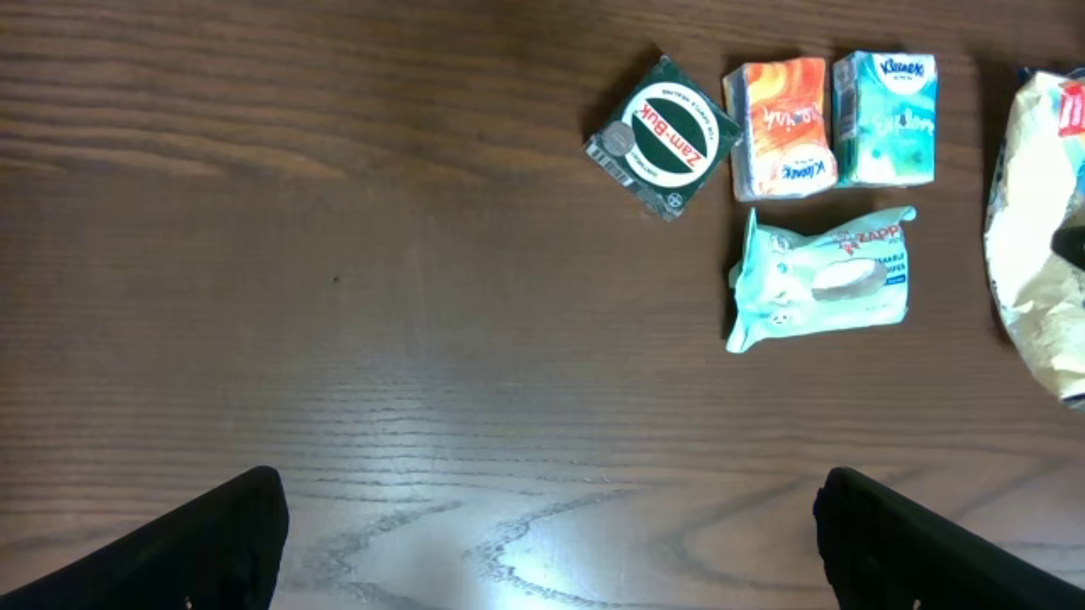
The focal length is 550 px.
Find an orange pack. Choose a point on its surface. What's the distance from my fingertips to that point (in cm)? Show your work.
Where the fingertips would meet: pixel (541, 500), depth: about 9.5 cm
Orange pack: pixel (773, 92), depth: about 29.9 cm
Ahead = object depth - fingertip depth = 29.9 - 9.5 = 20.4 cm
Right of the fingertips: about 12.5 cm
Down from the fingertips: about -15.1 cm
Distance = sqrt(ahead^2 + right^2 + down^2) = sqrt(20.4^2 + 12.5^2 + (-15.1)^2) = 28.3 cm
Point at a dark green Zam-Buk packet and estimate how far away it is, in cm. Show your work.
Pixel: (668, 136)
Edge pixels: (625, 186), (706, 97)
Size in the image = sqrt((706 - 625)^2 + (186 - 97)^2) = 120 px
True size: about 6.6 cm
Distance from the camera = focal length * true size / size in the image = 550 * 6.6 / 120 = 30.2 cm
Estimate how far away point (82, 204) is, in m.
0.277
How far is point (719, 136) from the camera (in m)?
0.300
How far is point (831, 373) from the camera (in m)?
0.348
